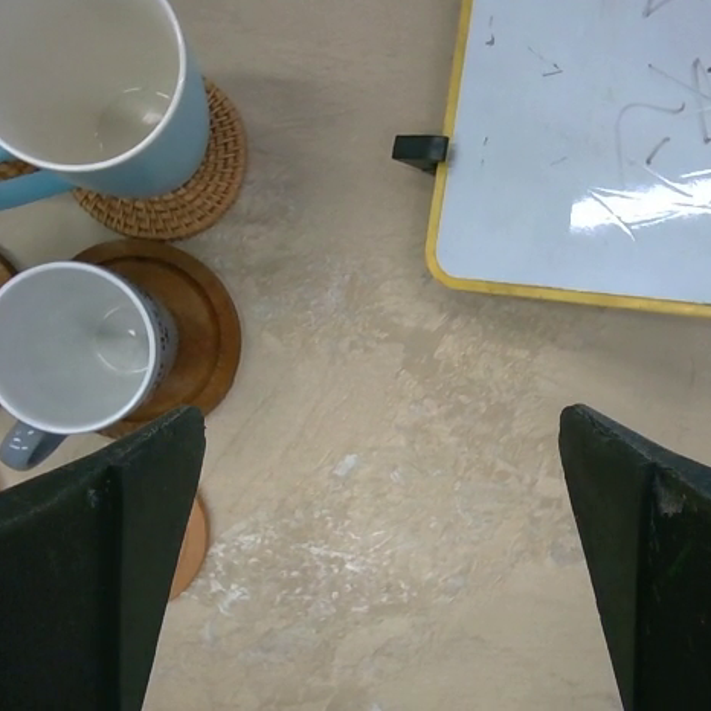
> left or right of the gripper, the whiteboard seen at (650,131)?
Right
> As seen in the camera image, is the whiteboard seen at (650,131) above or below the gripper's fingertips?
Above
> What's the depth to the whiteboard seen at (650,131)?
0.275 m
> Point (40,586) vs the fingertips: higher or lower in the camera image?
Lower
